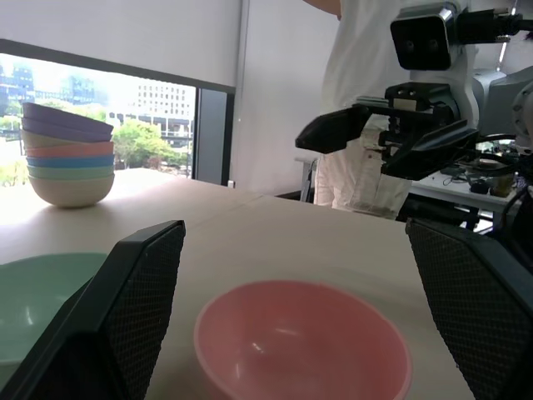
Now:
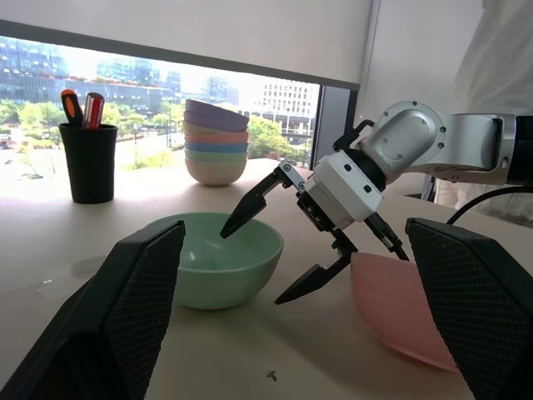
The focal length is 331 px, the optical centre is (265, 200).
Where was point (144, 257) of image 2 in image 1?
on the gripper
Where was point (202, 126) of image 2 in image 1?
[52, 136]
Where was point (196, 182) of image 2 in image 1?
[50, 205]
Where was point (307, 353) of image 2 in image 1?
out of view
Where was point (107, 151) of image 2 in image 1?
out of view
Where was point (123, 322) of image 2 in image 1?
on the gripper
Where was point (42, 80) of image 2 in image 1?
out of view
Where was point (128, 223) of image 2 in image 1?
out of view
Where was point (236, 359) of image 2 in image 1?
out of view
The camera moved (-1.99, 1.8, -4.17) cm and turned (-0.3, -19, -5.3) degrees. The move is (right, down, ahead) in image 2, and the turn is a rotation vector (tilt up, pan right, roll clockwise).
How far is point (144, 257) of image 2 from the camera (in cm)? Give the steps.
In image 1: it moves with the camera, so can't triangulate
Depth by eye ≈ 7.3 cm
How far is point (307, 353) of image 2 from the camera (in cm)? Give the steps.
In image 1: out of view, so can't triangulate
Depth by eye ≈ 24.7 cm
